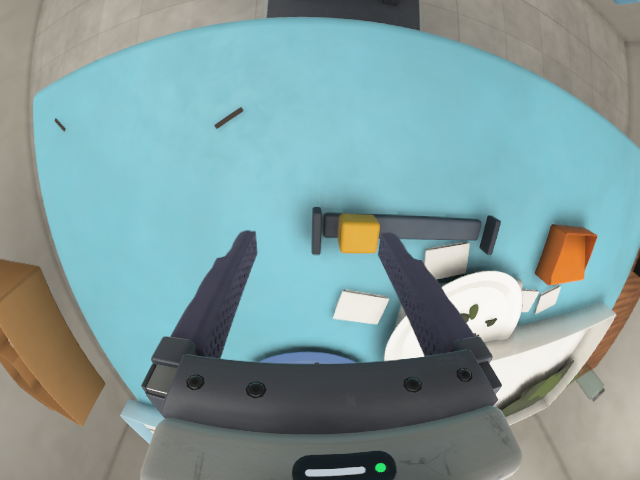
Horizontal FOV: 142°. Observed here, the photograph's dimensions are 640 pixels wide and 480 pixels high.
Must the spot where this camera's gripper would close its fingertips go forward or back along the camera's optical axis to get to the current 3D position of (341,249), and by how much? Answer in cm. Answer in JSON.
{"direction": "forward", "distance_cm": 16.1}

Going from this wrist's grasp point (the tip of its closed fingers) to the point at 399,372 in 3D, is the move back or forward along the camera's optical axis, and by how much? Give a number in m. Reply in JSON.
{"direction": "back", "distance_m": 0.112}

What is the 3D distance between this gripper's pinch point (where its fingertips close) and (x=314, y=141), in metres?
0.201

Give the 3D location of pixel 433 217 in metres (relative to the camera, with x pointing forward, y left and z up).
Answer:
(0.361, -0.170, 0.034)

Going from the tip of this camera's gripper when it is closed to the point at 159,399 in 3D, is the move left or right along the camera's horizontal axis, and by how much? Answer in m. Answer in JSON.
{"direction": "left", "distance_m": 0.044}

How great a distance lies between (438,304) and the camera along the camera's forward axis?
0.096m

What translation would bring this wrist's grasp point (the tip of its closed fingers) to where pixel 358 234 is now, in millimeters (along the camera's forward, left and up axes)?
(151, -49, 9)

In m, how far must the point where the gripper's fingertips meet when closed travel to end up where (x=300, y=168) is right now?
0.195

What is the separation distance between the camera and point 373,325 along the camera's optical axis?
45.4 centimetres

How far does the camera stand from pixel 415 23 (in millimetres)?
623

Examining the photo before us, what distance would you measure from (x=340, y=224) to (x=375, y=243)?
0.051m

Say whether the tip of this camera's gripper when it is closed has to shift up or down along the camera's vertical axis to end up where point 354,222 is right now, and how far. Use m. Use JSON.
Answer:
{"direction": "up", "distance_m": 0.024}

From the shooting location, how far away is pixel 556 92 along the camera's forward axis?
0.892ft

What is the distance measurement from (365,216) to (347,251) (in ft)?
0.173

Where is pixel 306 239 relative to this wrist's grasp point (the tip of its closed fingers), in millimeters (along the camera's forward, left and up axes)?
(210, 19, 3)

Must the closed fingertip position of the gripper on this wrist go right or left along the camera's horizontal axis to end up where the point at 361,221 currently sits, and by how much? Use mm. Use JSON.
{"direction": "right", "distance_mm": 53}

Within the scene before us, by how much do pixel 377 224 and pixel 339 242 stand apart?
0.181 feet

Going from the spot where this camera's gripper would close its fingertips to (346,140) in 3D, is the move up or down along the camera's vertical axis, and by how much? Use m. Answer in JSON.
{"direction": "up", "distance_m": 0.133}

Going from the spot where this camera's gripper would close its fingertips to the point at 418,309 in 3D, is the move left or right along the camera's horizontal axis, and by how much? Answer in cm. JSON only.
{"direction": "right", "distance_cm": 4.3}

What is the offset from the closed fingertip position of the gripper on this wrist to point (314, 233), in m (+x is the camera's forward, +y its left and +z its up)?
(0.162, 0.006, 0.010)
